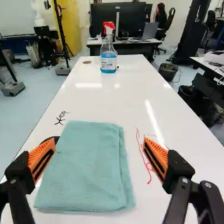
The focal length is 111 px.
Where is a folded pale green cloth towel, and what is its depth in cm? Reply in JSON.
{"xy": [88, 167], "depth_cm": 26.8}
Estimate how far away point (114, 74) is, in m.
0.733
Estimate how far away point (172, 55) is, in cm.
346.1
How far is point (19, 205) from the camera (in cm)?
8.5
